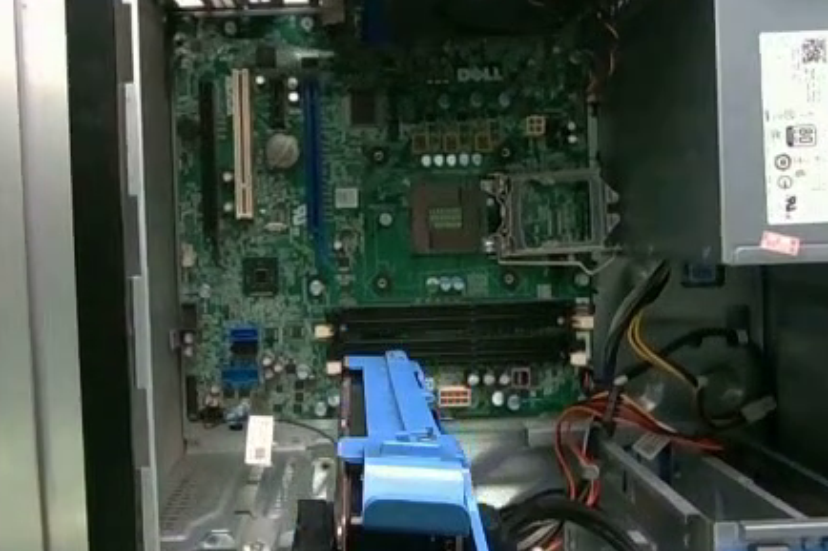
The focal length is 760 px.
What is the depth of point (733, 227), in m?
0.305
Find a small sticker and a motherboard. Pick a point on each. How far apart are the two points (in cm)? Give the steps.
Small sticker: pixel (258, 454), depth ≈ 38.8 cm
Motherboard: pixel (384, 197), depth ≈ 44.5 cm
Offset across the image ≈ 15.2 cm
Depth offset = 44.5 - 38.8 = 5.7 cm
Distance = √(offset across the image² + depth offset²) = √(15.2² + 5.7²) = 16.2 cm
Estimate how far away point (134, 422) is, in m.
0.297
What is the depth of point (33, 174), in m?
0.465
